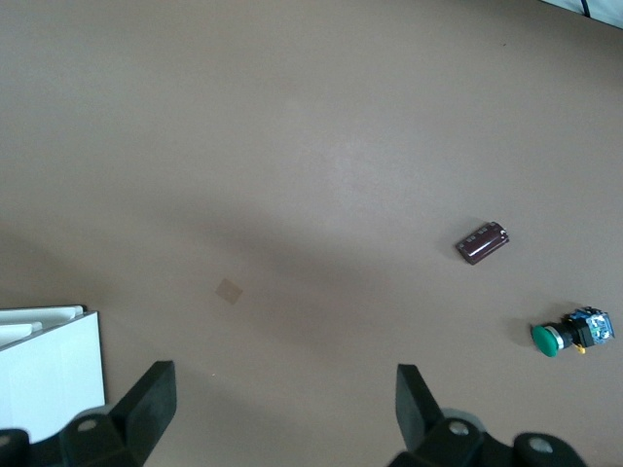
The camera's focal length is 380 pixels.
**Question:** Camera-to-green-capped button at [569, 335] range? I need it in cm. Return JSON.
**Answer:** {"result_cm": 43.8}

**Question:** Say how far pixel [584, 210] is from the green-capped button at [569, 335]. I need it in cm. Return JSON.
**Answer:** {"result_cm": 15.0}

**Question:** What depth does the camera see pixel [602, 188] at? I need it in cm. Return JSON.
**Answer:** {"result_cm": 44.6}

**Question:** what depth is pixel [398, 245] at
I need it in cm. Return JSON.
**Answer:** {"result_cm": 46.7}

**Question:** Please report the distance between the lens and pixel [566, 319]. I need it in cm. Return JSON.
**Answer:** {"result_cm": 46.0}

**Question:** Let me know the depth of pixel [584, 210]. I need it in cm. Return JSON.
**Answer:** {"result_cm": 44.9}

**Question:** Report the depth value at pixel [289, 205]. I need it in cm. Return JSON.
**Answer:** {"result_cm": 47.2}

**Question:** Work out how far pixel [332, 89] is from the camera's viewpoint. I need it in cm. Return JSON.
**Answer:** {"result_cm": 45.6}

